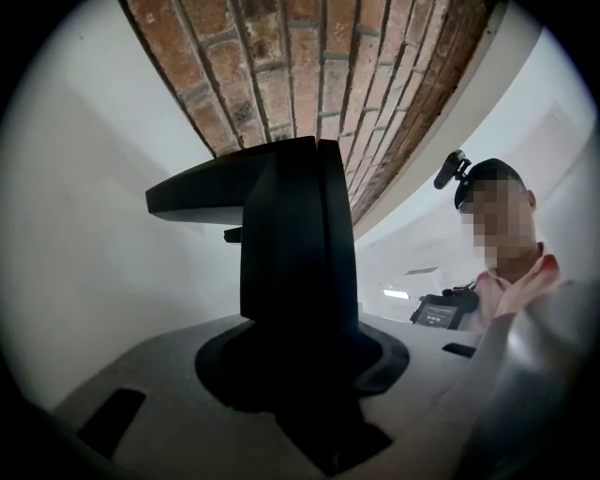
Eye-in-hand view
<question>Which is nearer to us in this shot, the spot at pixel (371,185) or the spot at pixel (426,267)?</question>
<answer>the spot at pixel (371,185)</answer>
<question>Which is nearer to us in this shot, the spot at pixel (343,145) or the spot at pixel (420,246)?</question>
<answer>the spot at pixel (343,145)</answer>
<question>Which is nearer to us in this shot, the spot at pixel (412,263) or the spot at pixel (393,155)?</question>
<answer>the spot at pixel (393,155)</answer>
<question>Length of the straight line joining the spot at pixel (412,263) and the spot at pixel (343,145)? Report lengths in cm.</question>
<answer>332.5 cm</answer>
<question>Give the depth of the spot at pixel (391,159) relative to the camera. Report lengths in cm.</question>
<answer>47.8 cm</answer>
